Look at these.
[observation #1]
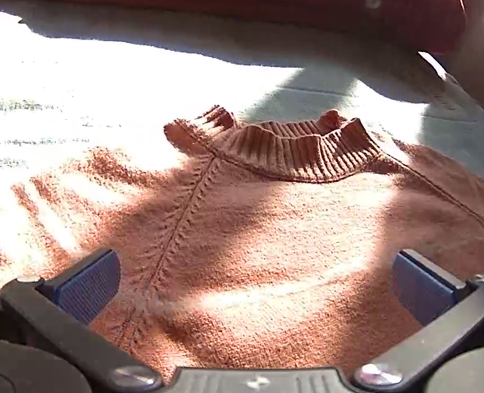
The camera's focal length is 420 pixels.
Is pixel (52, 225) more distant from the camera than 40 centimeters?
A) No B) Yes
A) No
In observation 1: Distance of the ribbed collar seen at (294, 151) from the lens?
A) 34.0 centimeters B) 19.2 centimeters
A) 34.0 centimeters
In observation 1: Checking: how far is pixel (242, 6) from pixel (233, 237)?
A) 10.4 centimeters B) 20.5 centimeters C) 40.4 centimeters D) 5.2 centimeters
C) 40.4 centimeters
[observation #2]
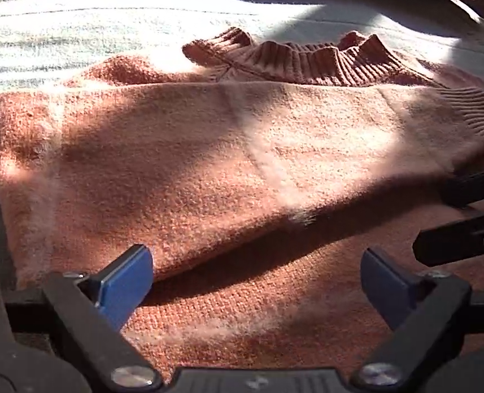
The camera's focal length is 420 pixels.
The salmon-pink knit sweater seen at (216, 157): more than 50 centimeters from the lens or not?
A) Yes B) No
B) No
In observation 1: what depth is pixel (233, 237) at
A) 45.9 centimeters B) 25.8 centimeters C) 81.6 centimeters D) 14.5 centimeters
B) 25.8 centimeters
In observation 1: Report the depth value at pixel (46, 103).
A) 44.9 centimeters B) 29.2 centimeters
B) 29.2 centimeters
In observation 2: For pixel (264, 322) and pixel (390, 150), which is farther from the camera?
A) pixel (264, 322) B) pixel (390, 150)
B) pixel (390, 150)
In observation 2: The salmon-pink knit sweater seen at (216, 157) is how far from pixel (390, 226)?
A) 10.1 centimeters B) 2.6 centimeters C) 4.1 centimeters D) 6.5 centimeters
A) 10.1 centimeters
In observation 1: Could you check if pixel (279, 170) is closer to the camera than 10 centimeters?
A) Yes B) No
B) No
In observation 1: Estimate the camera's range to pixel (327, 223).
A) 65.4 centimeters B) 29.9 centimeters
B) 29.9 centimeters
